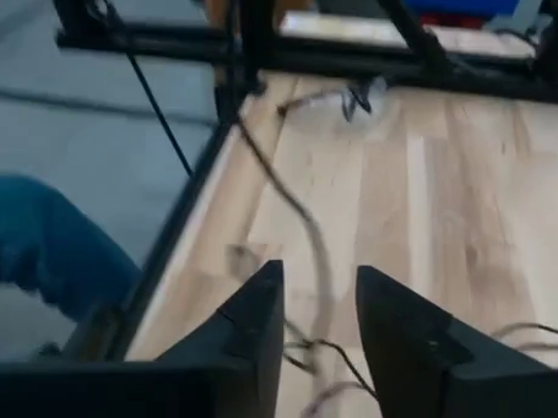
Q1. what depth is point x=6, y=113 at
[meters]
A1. 1.72 m

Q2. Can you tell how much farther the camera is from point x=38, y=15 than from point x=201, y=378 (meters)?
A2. 2.35 m

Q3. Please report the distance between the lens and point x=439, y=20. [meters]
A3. 1.76 m

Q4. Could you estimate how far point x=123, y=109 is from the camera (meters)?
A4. 1.74 m

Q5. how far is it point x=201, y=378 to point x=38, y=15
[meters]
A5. 3.00 m

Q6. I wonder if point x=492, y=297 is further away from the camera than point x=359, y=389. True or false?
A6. True

